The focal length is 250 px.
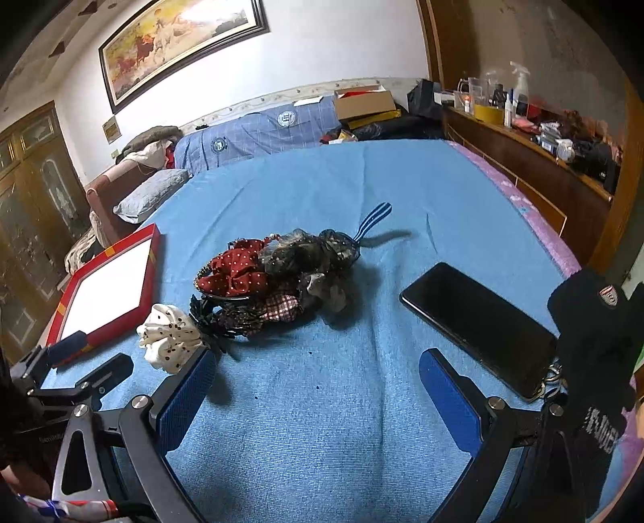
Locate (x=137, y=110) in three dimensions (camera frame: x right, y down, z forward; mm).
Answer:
(-1780, -1645, 1512)

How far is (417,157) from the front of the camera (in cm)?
49.6

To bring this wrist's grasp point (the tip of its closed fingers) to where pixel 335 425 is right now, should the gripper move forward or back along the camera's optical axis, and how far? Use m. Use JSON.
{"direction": "forward", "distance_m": 0.028}

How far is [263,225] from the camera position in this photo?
0.37m

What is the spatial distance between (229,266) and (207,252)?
0.13 metres

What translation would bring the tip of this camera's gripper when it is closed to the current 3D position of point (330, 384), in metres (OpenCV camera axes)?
(0.009, 0.049, 0.053)

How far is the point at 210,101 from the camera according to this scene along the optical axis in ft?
5.01

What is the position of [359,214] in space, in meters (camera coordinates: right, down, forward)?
(0.061, -0.090, 0.347)

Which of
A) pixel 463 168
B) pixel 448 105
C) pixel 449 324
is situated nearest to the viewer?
pixel 449 324

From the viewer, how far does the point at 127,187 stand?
1357mm

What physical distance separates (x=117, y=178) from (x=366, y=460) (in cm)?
205.2

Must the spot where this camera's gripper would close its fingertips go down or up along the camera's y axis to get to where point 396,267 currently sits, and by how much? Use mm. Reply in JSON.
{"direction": "up", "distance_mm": 46}

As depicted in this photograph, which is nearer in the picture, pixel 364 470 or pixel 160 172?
pixel 364 470

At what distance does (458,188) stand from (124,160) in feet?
7.02

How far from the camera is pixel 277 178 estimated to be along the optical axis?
0.51m

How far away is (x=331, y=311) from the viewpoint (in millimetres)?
224

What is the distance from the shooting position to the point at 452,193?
0.36m

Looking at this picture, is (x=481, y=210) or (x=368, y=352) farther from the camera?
(x=481, y=210)

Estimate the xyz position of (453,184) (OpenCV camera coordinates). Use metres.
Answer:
(0.251, -0.170, 0.382)

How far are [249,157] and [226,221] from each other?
1410 mm

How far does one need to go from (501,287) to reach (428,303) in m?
0.10

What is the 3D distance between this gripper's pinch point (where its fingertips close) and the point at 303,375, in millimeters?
78

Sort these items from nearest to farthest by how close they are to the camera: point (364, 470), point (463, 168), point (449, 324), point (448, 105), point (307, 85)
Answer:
point (364, 470)
point (449, 324)
point (463, 168)
point (448, 105)
point (307, 85)

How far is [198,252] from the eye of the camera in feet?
1.16

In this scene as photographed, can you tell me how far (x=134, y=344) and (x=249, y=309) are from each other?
7.32 inches

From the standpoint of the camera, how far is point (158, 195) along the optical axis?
139.1cm

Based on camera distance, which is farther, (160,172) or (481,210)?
(160,172)
